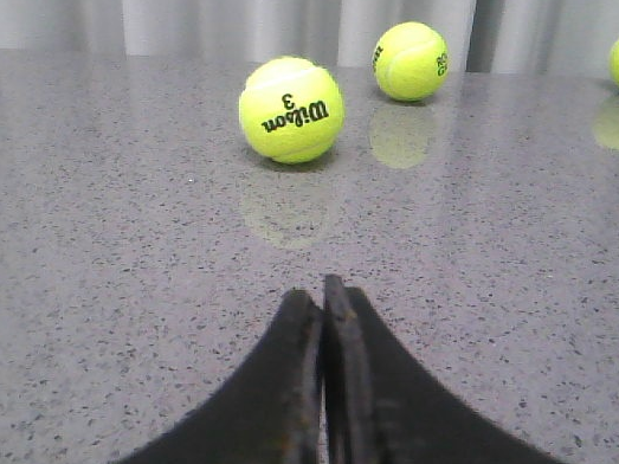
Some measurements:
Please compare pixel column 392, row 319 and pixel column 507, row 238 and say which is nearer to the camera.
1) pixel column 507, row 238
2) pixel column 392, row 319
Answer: 2)
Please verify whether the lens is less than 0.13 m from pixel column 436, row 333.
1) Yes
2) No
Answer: 2)
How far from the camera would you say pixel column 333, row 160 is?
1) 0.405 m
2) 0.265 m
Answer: 1)
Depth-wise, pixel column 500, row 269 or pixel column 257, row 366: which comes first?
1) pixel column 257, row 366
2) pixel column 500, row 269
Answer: 1)
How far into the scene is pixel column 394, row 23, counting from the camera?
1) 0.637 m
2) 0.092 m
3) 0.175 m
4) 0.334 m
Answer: 1)
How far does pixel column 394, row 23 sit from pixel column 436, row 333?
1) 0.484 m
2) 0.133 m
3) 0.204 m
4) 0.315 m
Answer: 1)
